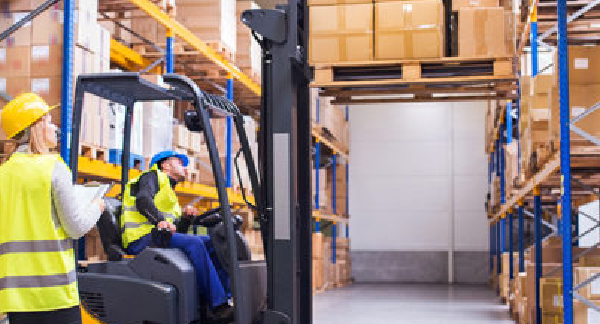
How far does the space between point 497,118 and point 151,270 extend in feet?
36.1

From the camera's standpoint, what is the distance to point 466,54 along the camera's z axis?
21.2ft

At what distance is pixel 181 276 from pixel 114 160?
9.94 ft

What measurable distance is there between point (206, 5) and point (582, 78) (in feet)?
19.3

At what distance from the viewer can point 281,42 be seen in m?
5.54

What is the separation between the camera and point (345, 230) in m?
23.7

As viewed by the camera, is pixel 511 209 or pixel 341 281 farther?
pixel 341 281

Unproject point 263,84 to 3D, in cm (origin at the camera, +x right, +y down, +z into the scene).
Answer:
(-24, -50, 559)

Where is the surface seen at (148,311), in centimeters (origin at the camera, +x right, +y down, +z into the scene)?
(-92, 91, 522)

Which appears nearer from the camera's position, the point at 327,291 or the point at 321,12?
the point at 321,12

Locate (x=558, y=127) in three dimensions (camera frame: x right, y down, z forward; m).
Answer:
(2.04, -0.27, 7.04)

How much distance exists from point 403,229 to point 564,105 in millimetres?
17299

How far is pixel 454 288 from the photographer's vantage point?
20.7 metres

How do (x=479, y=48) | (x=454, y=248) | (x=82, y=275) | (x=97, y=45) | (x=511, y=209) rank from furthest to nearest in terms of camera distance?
(x=454, y=248), (x=511, y=209), (x=97, y=45), (x=479, y=48), (x=82, y=275)

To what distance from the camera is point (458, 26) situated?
6.57 m

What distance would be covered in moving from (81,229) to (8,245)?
1.04 ft

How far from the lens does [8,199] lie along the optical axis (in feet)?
11.8

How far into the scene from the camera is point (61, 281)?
358 cm

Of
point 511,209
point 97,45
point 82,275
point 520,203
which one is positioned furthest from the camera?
point 511,209

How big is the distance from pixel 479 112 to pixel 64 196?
21.1 metres

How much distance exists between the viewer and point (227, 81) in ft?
40.7

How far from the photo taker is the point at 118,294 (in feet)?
17.3
